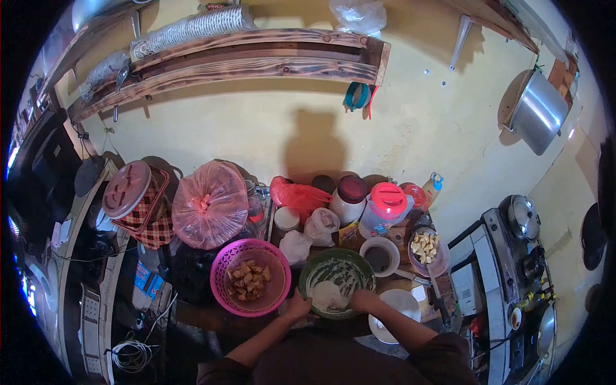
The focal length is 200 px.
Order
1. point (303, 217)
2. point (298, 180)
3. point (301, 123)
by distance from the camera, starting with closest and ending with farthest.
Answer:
point (301, 123) → point (303, 217) → point (298, 180)

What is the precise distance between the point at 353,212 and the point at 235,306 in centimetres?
52.6

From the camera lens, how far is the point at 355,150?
0.698 m

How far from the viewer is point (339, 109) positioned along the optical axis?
0.568 metres

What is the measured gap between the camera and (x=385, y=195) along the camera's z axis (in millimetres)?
598

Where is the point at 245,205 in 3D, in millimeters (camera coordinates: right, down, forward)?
(-223, 58, 637)

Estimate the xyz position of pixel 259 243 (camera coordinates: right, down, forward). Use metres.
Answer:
(-0.179, 0.189, 0.642)

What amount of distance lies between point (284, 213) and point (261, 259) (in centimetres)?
18.5

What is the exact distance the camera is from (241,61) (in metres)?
0.281

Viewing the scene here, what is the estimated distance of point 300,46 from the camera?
0.401 meters

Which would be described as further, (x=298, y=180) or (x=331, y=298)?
(x=298, y=180)

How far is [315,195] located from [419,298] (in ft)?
1.855

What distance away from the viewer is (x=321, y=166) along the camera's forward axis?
0.766 meters

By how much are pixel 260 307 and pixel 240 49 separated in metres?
0.756

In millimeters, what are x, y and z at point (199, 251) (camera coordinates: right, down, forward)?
(-374, 212, 556)

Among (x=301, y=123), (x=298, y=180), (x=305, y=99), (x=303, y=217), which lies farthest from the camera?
(x=298, y=180)

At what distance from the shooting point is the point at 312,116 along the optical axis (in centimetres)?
59.6

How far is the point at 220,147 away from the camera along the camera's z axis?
0.694 m

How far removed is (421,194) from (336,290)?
0.520 m

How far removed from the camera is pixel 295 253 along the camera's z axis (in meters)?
0.574

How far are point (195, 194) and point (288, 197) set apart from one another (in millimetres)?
325

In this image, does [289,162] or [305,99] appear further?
[289,162]

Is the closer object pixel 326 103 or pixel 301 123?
pixel 326 103
